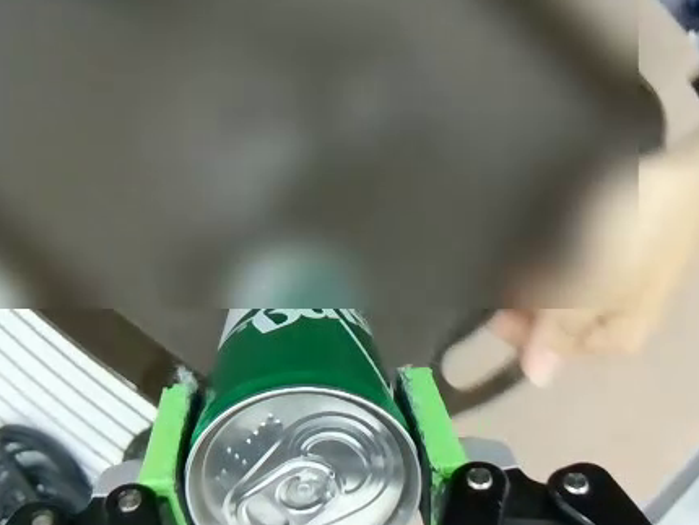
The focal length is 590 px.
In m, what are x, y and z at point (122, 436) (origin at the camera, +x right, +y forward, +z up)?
(-0.286, 0.688, -0.221)

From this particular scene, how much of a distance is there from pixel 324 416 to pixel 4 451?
2.418 feet

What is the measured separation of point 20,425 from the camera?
0.680 meters

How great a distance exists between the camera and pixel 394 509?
119 mm

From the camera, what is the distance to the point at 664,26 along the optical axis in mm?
469

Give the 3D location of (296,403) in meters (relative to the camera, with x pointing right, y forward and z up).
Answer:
(-0.010, 0.111, -0.027)

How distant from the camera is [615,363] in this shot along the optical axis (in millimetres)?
540

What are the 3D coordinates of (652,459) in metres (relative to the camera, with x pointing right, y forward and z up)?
(0.335, 0.570, -0.219)

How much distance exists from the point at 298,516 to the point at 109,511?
0.040 meters

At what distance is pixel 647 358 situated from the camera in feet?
1.776

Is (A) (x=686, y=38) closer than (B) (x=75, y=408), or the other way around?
(A) (x=686, y=38)

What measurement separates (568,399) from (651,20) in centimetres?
37.3

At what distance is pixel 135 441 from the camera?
687 millimetres

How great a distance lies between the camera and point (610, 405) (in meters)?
0.550

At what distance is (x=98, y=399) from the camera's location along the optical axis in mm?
676

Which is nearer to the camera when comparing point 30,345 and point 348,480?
point 348,480

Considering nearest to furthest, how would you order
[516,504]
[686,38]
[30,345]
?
1. [516,504]
2. [686,38]
3. [30,345]

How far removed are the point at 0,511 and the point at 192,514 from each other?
2.496 feet

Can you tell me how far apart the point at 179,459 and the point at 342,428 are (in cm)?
3.4

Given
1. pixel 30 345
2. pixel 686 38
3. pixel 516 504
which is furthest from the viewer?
pixel 30 345

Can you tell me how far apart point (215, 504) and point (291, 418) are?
26 millimetres

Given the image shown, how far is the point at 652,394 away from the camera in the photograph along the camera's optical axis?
0.551 metres
